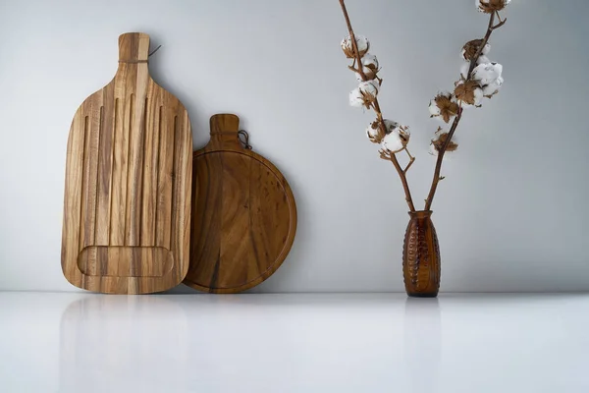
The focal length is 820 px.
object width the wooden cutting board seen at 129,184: 0.22 m
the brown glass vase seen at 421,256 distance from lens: 1.38 m
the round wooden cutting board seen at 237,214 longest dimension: 0.31 m
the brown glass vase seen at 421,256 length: 0.15 m
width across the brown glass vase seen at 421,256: 0.06 m
